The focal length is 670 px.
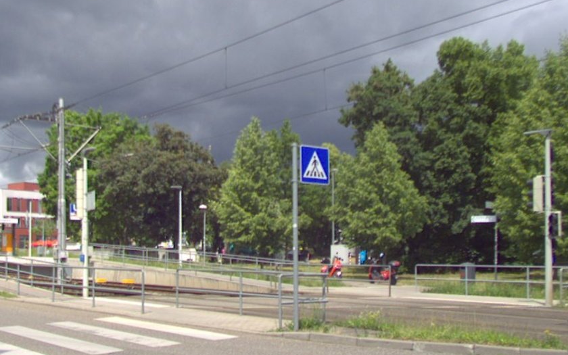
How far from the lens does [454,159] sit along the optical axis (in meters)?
37.4

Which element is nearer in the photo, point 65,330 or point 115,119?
point 65,330

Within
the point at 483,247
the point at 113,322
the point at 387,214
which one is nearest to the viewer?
the point at 113,322

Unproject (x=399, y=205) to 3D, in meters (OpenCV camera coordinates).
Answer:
(6.07, 1.52, 37.27)

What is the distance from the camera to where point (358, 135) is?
43.3 meters

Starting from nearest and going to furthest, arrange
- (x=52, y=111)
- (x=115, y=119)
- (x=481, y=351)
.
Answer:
(x=481, y=351) → (x=52, y=111) → (x=115, y=119)

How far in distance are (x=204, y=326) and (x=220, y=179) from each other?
33.4 meters

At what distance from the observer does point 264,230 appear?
38414 millimetres

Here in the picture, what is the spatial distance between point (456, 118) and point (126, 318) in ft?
93.8

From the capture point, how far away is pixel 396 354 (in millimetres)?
8973

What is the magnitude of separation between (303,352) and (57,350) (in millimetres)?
3558

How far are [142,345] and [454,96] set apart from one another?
31524mm

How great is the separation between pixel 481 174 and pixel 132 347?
31412 millimetres

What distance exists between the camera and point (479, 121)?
38.4 metres

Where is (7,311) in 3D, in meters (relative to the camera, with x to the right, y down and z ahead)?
(-6.61, 3.09, 15.27)

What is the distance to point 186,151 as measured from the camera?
152 ft

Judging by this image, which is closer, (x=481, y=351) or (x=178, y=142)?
(x=481, y=351)

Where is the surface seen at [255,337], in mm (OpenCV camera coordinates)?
(-444, 2445, 10495)

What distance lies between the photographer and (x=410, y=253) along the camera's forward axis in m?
38.7

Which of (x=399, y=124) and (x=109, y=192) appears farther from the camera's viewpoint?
(x=109, y=192)

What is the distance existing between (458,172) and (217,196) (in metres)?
16.1

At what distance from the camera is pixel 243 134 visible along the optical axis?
133 feet

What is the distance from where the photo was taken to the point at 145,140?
54.1 metres
